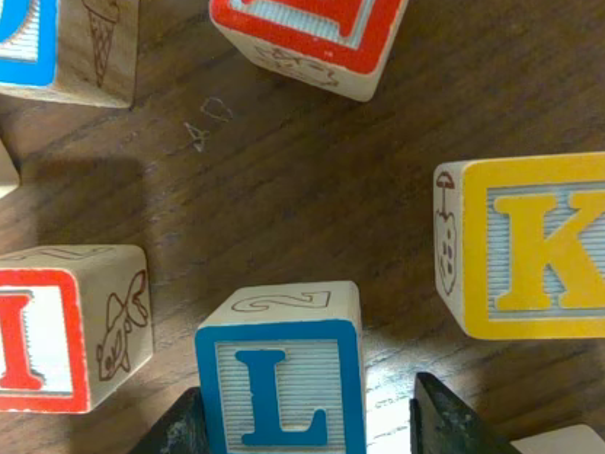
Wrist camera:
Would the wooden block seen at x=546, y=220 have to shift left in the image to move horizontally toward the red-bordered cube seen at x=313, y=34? yes
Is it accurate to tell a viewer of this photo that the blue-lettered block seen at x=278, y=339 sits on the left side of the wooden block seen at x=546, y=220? yes
